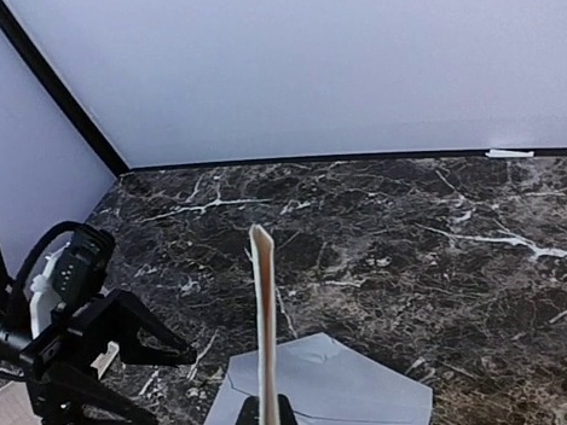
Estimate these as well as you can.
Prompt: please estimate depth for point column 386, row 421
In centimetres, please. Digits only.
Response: 32.6

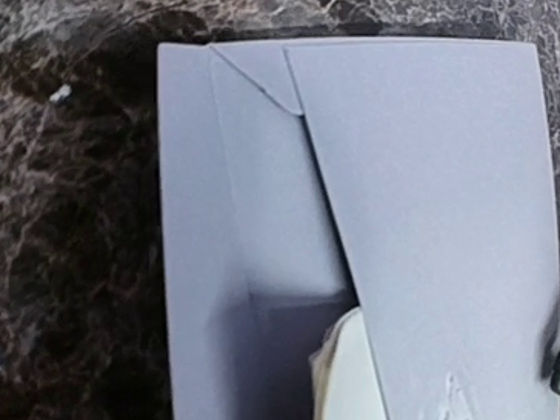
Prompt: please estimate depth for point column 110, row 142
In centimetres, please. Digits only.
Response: 8.0

